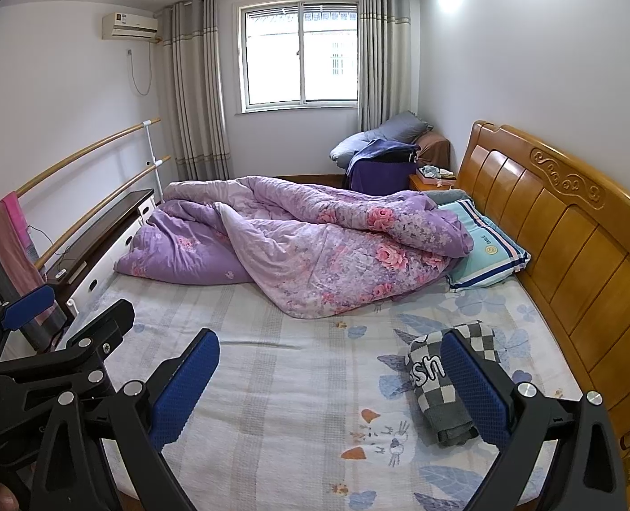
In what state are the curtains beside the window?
Drawn open

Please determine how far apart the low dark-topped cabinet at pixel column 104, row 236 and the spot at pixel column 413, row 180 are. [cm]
258 centimetres

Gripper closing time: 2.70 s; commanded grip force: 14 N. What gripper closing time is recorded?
2.70 s

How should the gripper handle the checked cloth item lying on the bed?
It should grasp the item gently through all of its layers and lift it slowly so that it does not come undone.

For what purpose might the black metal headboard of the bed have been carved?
The headboard is not black metal; it is brown and appears to be made of wood.

